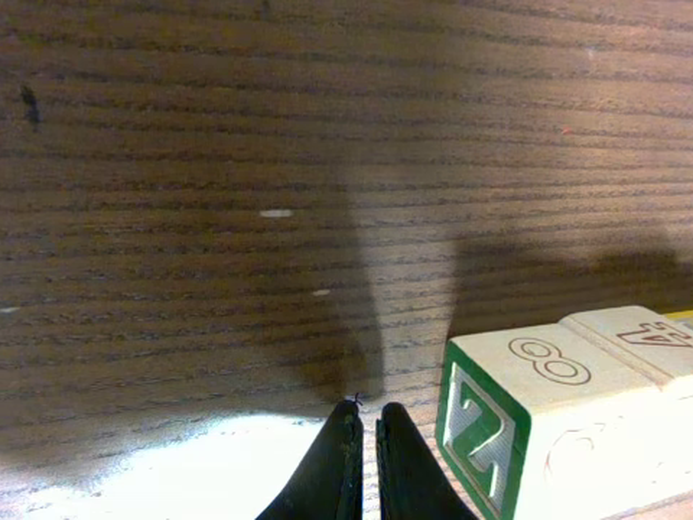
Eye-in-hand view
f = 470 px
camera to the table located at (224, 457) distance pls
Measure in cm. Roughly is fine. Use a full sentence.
The distance between the lens and the table located at (224, 457) is 10 cm.

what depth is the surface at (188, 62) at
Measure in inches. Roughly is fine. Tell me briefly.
The surface at (188, 62) is at a depth of 3 in.

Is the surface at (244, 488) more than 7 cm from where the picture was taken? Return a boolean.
True

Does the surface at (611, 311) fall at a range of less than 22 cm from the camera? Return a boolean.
True

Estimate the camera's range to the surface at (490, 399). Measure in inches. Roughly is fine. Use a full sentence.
In this image, the depth of the surface at (490, 399) is roughly 3 in.

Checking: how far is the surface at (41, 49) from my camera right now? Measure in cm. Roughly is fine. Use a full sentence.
The range from the camera to the surface at (41, 49) is 7 cm.

